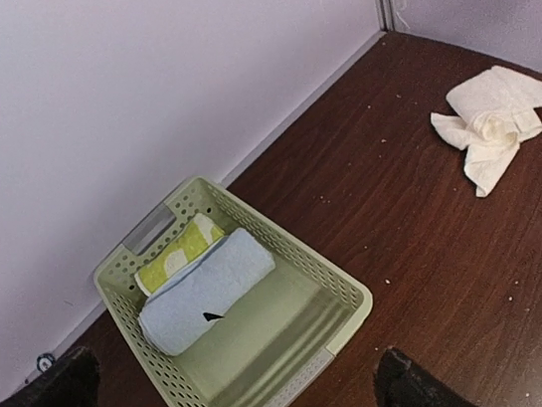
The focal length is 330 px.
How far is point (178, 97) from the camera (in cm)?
45.4
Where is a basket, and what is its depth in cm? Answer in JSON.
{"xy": [240, 375], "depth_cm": 34.7}
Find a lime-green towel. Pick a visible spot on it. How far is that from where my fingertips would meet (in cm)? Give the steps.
Where the fingertips would meet: at (235, 372), depth ≈ 9.3 cm
Lime-green towel: at (202, 233), depth ≈ 42.9 cm
Ahead = object depth − fingertip depth = 42.9 − 9.3 = 33.6 cm
Right of the fingertips ≈ -4.0 cm
Down from the fingertips ≈ -0.9 cm
Distance = √(ahead² + right² + down²) = √(33.6² + (-4.0)² + (-0.9)²) = 33.8 cm
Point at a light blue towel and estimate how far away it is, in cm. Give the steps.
Pixel: (180, 312)
Edges: (188, 272), (224, 315)
Size in pixels = √((224 − 188)² + (315 − 272)²) = 56 px
Actual size ≈ 6.7 cm
Distance from the camera = focal length × actual size ÷ size in pixels = 330 × 6.7 ÷ 56 = 39.5 cm
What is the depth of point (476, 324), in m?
0.28
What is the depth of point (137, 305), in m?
0.44
